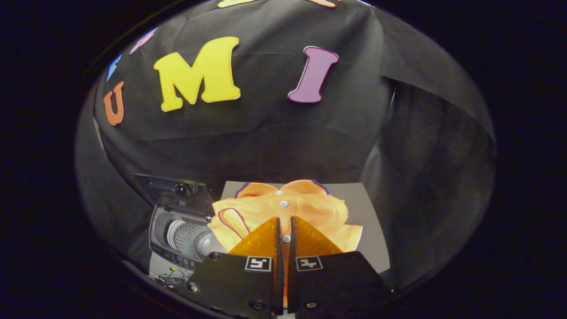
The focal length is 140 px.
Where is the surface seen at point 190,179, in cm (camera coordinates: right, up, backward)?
(-66.7, -14.1, -80.7)

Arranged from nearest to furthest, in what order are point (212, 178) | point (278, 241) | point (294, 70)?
point (278, 241), point (294, 70), point (212, 178)

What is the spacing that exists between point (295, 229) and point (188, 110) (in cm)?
61.0

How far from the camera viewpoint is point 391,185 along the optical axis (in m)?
0.49

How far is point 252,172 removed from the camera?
0.80 meters

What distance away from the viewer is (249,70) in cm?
37.0

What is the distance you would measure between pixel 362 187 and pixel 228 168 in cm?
68.1

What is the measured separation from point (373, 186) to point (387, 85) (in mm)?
541

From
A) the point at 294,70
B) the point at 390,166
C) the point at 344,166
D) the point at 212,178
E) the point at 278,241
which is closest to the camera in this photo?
the point at 278,241

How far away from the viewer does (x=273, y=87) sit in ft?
1.44

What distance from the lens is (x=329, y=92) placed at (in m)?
0.46

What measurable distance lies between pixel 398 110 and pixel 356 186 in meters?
0.39

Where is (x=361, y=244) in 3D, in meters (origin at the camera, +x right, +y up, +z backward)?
(0.147, -0.191, -0.207)

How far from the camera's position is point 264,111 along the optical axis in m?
0.52

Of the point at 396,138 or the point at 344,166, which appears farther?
the point at 344,166

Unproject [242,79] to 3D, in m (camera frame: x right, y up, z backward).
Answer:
(-0.156, 0.322, -0.393)

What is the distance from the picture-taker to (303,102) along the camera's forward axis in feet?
1.64

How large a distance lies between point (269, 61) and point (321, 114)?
1.028 ft

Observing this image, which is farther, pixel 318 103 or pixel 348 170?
pixel 348 170

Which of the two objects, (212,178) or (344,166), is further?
(212,178)

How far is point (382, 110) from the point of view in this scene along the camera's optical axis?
0.45 m

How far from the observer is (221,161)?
0.71 m

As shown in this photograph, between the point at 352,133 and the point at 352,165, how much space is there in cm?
20.2
